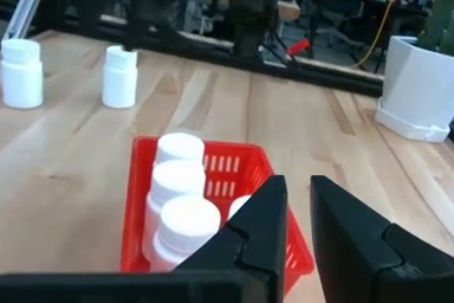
[INFO] the bottle located at column 20, row 50 size along longest axis: 8 centimetres
[INFO] depth of the round cap located at column 189, row 220: 23 centimetres
[INFO] 3D dist the basket located at column 239, row 169 to the round cap located at column 189, row 220: 13 centimetres
[INFO] the bottle located at column 20, row 50 camera depth: 42 centimetres
